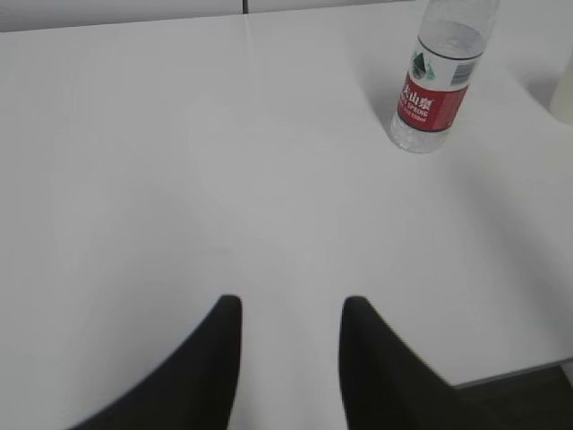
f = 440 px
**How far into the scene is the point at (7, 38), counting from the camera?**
Approximately 23.4 in.

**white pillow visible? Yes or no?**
No

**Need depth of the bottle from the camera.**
Approximately 16.2 in.

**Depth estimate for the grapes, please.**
The camera can't see the grapes from here.

